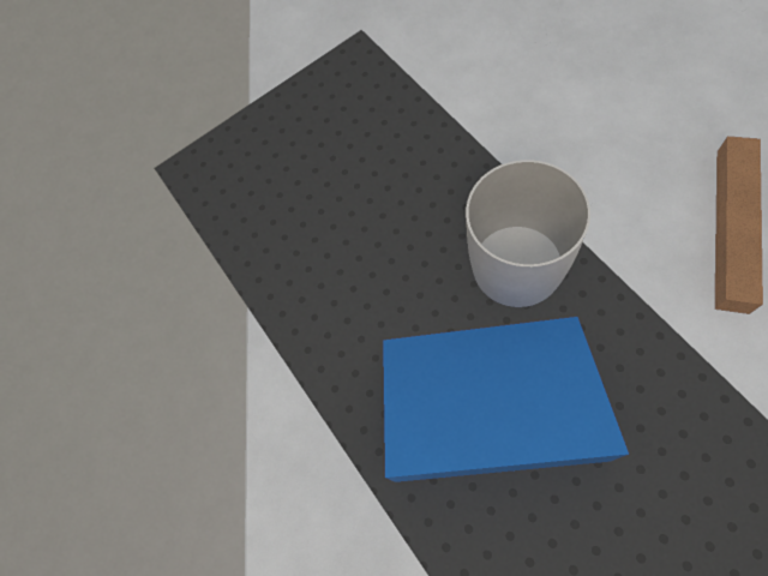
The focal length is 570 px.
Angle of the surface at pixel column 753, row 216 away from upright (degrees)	90
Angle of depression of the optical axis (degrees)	67
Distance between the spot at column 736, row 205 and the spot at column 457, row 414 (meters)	0.258
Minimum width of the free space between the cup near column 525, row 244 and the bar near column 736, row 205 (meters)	0.106
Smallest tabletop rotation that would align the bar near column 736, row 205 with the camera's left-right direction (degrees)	78
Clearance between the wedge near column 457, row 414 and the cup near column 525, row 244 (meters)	0.013
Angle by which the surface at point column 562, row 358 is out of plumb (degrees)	65
